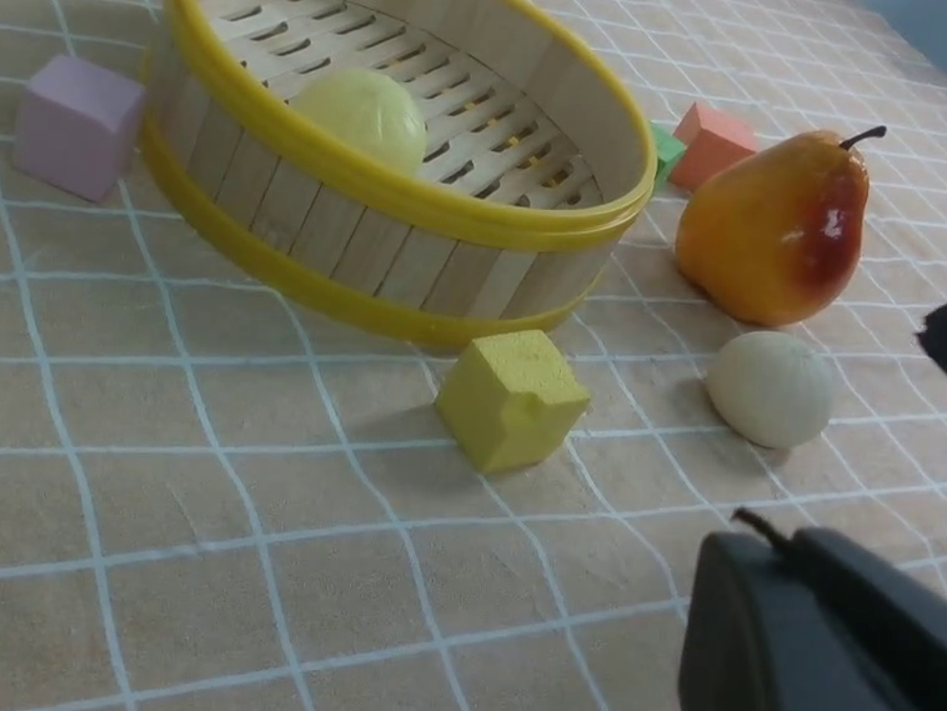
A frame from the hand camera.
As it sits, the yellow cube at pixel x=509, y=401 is 3.4 cm tall.
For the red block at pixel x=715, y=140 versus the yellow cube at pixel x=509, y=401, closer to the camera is the yellow cube.
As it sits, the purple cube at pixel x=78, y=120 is 3.5 cm tall.
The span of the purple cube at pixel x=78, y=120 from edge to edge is 4.2 cm.
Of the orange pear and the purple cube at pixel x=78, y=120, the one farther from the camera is the orange pear.
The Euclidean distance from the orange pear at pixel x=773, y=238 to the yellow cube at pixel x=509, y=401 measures 19.9 cm.
